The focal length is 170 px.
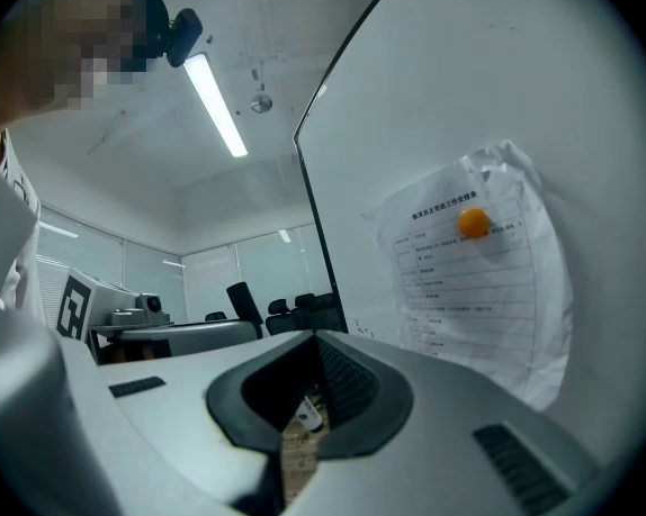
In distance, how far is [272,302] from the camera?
6.916ft

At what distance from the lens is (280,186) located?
292.3cm

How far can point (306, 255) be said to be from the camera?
2.833 meters

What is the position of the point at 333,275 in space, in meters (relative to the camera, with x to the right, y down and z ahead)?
(0.024, 0.040, 0.378)

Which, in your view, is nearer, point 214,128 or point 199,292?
point 214,128

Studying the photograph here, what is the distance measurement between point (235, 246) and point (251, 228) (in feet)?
1.409

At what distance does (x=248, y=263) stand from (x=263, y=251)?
1.156 ft

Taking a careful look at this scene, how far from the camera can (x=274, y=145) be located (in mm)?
2363

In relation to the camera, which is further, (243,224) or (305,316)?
(243,224)

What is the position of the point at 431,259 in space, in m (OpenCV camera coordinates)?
(0.130, 0.002, 0.186)

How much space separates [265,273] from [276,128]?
2.301 metres

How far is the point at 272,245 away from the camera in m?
2.826

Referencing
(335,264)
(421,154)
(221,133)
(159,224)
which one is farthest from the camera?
(159,224)

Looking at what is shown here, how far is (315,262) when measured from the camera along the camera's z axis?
2828 millimetres

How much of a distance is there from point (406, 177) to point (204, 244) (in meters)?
3.446

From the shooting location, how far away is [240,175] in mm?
2855

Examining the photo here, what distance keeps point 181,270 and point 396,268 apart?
3750 millimetres

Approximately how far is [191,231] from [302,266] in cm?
228.9

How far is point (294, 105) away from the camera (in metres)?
1.728

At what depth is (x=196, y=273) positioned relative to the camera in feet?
8.809

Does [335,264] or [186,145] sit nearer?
[335,264]

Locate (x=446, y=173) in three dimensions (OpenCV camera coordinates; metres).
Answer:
(0.136, -0.090, 0.152)

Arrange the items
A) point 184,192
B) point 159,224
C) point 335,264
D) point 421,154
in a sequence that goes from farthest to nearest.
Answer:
point 184,192
point 159,224
point 335,264
point 421,154
